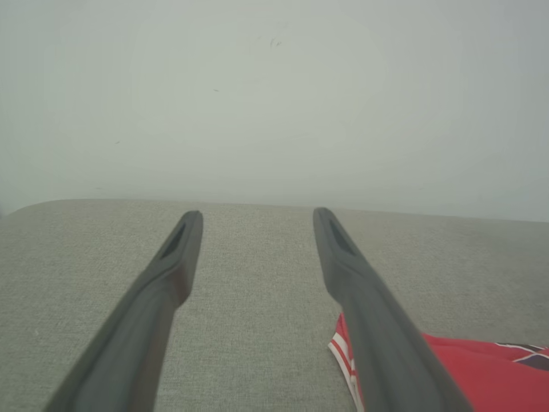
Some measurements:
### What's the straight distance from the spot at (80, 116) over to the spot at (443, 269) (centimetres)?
70.3 cm

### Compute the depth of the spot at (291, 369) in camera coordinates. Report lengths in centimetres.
23.0 cm

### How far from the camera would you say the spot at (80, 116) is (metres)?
0.565 m

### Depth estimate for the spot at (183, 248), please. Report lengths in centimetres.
8.3 cm

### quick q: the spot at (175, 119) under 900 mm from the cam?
yes

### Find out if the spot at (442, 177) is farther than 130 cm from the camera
no

